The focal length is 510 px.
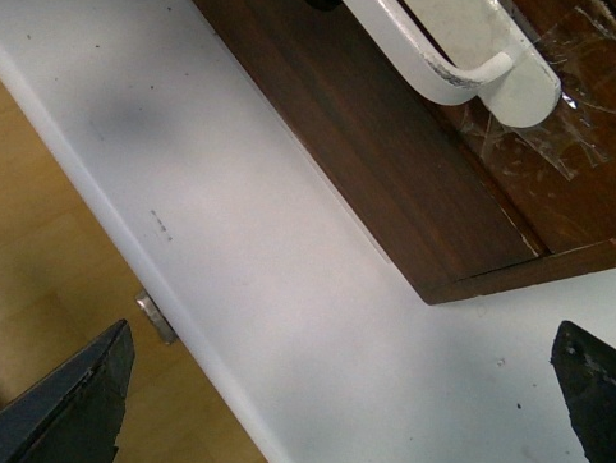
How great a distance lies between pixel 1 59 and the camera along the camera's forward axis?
28.6cm

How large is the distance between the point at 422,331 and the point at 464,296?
1.89 inches

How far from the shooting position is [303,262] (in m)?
0.310

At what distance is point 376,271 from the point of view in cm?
32.4

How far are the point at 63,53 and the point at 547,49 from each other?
0.264 m

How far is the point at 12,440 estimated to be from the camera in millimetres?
66

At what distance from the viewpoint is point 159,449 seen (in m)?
0.924

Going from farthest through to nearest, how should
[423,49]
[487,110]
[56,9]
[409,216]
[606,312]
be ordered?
[606,312] → [56,9] → [409,216] → [487,110] → [423,49]

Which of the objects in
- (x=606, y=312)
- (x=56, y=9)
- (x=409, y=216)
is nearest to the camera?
(x=409, y=216)

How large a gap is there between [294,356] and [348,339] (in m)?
0.035

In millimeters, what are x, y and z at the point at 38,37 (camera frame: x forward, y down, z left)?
(294, -116, 161)

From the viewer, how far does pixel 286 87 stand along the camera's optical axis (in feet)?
0.982

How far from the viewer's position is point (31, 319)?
0.911 m

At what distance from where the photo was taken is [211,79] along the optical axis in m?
0.322

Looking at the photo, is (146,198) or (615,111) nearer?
(615,111)

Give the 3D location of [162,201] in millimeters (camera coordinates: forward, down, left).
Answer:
(293, -17, 84)

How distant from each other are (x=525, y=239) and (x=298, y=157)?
0.155 metres

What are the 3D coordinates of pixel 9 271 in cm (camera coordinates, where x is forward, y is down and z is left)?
(91.8, 7.5, 55.1)

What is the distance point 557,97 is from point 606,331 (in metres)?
0.265

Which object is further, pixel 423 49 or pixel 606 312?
pixel 606 312

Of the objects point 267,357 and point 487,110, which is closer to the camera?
point 487,110

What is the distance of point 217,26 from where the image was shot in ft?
1.057

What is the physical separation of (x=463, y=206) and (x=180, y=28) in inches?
8.42
